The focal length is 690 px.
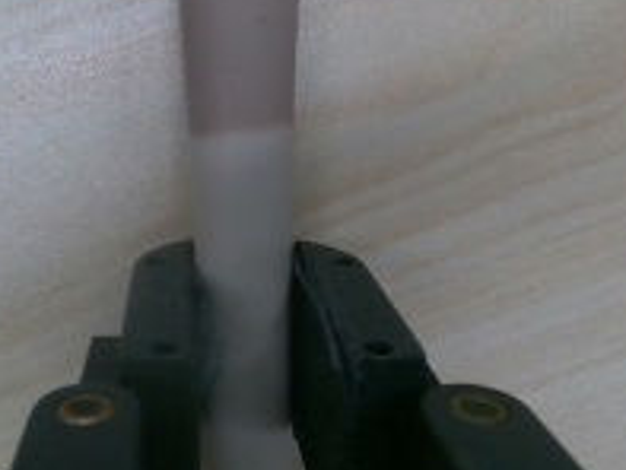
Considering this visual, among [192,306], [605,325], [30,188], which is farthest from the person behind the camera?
[605,325]

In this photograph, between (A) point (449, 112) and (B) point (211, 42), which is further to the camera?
(A) point (449, 112)

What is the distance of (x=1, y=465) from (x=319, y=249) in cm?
6.4

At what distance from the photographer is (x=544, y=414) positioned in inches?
4.89

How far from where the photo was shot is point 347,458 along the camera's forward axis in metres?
0.076

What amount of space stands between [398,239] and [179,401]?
0.055 meters

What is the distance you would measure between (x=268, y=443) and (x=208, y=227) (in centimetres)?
3.0

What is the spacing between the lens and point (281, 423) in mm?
93

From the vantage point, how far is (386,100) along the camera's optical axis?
11.3 centimetres

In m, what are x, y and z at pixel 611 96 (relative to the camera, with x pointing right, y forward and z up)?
(0.046, 0.120, 0.022)

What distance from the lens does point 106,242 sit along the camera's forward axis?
4.18 inches

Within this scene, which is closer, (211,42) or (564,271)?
(211,42)

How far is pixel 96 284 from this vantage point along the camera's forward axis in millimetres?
107

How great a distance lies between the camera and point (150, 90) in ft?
0.344

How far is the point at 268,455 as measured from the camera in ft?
0.301

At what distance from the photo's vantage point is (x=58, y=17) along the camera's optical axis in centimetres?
10.1

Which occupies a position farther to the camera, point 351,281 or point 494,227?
point 494,227

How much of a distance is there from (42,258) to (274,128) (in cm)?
4.6

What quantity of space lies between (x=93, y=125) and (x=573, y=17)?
0.076 meters

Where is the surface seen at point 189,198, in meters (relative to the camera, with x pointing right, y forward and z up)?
(-0.020, 0.108, 0.006)

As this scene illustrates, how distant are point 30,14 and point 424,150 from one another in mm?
65

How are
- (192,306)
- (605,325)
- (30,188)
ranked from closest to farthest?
(192,306), (30,188), (605,325)

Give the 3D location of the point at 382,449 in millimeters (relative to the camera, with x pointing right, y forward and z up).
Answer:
(7, 77, -23)
